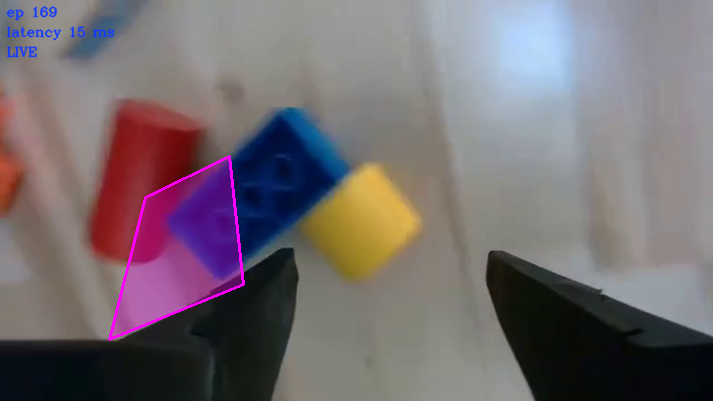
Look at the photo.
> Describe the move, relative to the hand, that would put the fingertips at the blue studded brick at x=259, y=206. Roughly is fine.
5 centimeters left; 1 centimeter up; 2 centimeters forward.
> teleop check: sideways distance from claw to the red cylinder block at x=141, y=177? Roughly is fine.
9 centimeters left.
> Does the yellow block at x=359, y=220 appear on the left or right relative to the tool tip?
Left.
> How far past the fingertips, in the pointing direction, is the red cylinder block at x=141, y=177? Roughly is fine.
3 centimeters.
